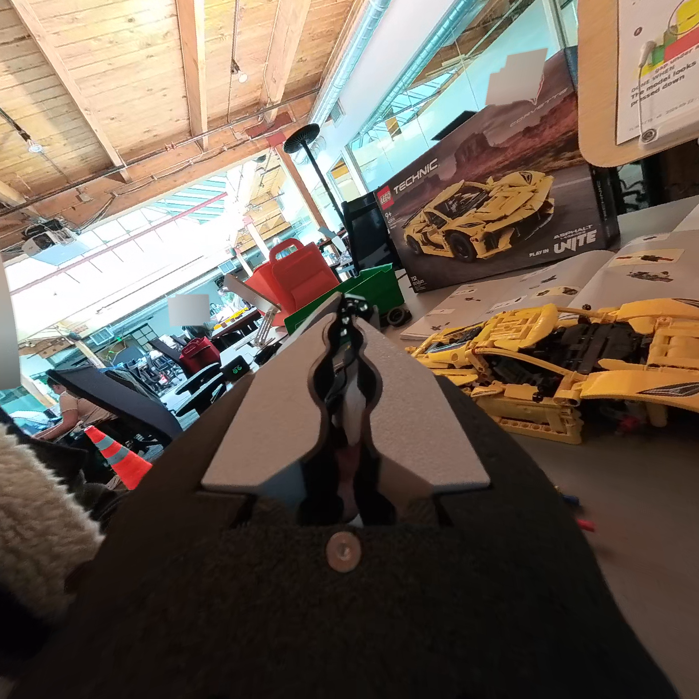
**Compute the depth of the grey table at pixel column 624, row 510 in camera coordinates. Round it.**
0.16 meters

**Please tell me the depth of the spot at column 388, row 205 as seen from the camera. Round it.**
0.66 meters

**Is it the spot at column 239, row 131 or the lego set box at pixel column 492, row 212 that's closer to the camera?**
the lego set box at pixel column 492, row 212

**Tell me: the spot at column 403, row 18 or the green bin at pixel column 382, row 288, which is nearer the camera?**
the green bin at pixel column 382, row 288

